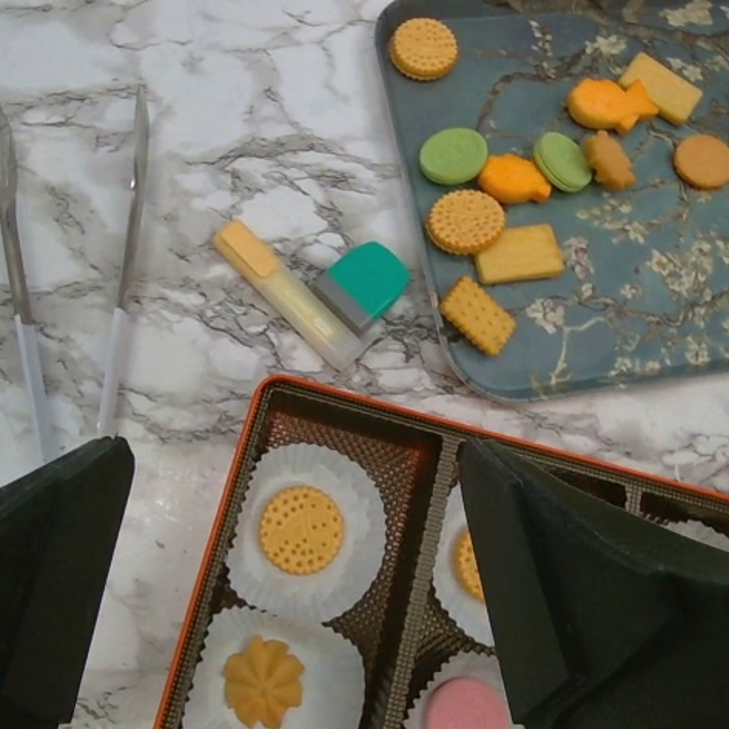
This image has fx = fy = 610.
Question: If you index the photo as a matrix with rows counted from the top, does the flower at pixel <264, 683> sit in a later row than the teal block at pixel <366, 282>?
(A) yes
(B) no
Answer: (A)

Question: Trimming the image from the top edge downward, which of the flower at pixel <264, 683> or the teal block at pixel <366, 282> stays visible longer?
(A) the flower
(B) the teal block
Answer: (A)

